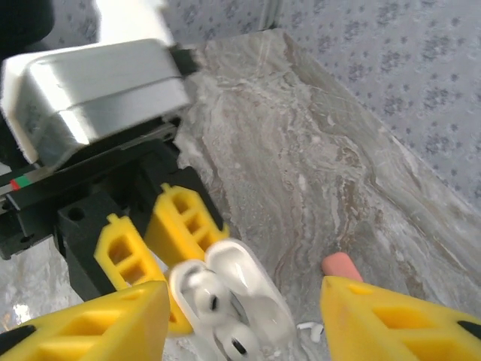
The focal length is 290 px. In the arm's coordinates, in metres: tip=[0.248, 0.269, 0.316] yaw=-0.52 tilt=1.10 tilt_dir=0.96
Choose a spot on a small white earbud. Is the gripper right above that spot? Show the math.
Small white earbud: at (213, 296)
Spot straight below the gripper: (228, 318)
Error right in the image ≈ -0.008 m
Error up in the image ≈ 0.007 m
Image right, in the arm's axes = (cos(yaw), sin(yaw)) = (cos(-0.52), sin(-0.52)) = (0.868, -0.497)
Image up, in the arm's axes = (-sin(yaw), cos(yaw)) = (0.497, 0.868)
Move = error right · image right + error up · image up = -0.008 · (0.868, -0.497) + 0.007 · (0.497, 0.868) = (-0.003, 0.010) m
Target = tip + move = (0.248, 0.269) + (-0.003, 0.010) = (0.245, 0.279) m
Distance to move = √((-0.003)² + 0.010²) = 0.010 m
Lined up (within 0.02 m)? 0.010 < 0.02, so yes
